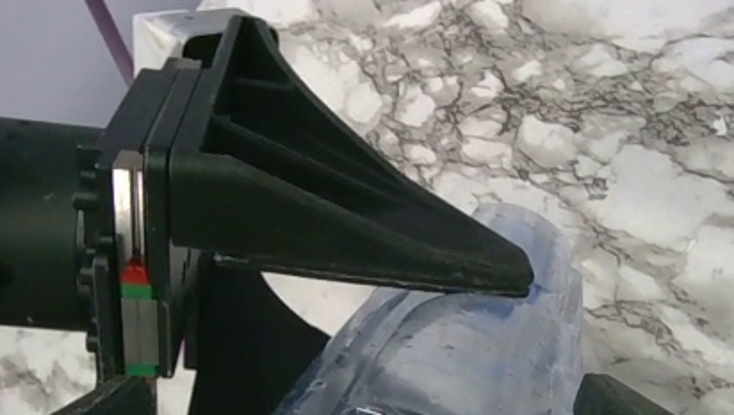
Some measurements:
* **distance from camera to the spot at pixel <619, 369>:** 31 cm
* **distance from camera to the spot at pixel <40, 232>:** 19 cm
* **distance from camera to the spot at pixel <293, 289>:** 44 cm
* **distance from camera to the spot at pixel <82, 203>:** 17 cm
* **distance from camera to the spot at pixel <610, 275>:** 33 cm
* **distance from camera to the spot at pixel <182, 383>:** 46 cm
